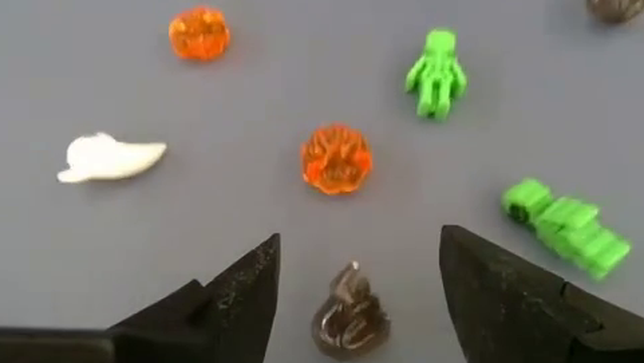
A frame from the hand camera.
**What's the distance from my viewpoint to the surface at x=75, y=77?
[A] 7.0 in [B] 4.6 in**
A

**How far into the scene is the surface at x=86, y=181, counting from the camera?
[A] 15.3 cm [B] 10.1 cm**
A

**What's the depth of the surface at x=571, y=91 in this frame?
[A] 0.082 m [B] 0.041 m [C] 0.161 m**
C

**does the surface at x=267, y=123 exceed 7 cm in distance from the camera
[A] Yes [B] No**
A

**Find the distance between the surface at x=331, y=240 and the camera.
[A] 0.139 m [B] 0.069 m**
A

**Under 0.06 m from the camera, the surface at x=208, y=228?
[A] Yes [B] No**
B

